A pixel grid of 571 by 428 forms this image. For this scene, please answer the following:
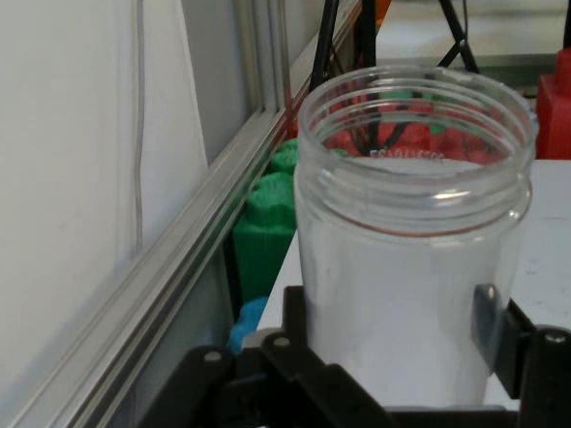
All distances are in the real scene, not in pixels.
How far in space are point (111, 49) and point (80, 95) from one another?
0.273 ft

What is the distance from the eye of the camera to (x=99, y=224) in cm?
66.5

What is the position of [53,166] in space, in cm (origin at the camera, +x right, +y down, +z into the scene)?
(-23.1, -4.8, 58.7)

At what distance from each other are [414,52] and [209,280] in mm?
731

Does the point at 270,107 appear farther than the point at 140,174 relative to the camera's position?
Yes

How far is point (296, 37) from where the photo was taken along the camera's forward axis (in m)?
1.462

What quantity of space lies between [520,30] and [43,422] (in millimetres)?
1363

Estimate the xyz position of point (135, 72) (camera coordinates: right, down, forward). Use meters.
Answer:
(-0.185, -0.176, 0.727)

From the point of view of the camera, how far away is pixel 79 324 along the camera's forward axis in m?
0.633

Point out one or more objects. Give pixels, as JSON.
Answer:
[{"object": "jar", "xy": [414, 231]}]

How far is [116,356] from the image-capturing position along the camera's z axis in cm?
54.4

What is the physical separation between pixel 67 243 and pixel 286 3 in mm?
925

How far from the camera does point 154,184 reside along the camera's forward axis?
0.779m

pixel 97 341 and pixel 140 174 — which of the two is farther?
pixel 140 174

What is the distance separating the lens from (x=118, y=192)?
2.303ft

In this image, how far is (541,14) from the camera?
61.26 inches

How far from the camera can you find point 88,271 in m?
0.648

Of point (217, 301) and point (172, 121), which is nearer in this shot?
point (172, 121)
